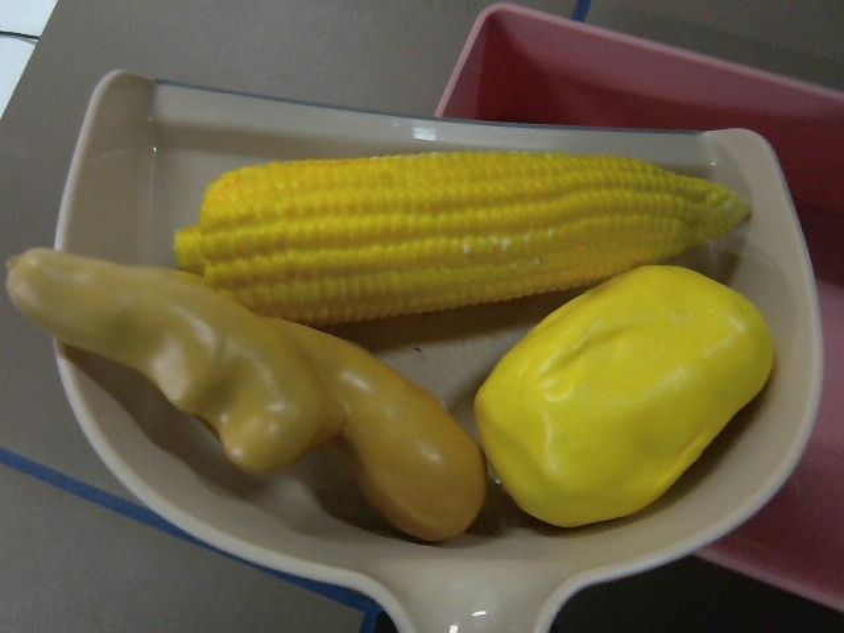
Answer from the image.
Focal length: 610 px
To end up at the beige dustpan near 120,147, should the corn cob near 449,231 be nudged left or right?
left
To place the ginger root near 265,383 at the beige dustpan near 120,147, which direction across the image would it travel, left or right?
left
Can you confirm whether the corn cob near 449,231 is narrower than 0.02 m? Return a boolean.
false
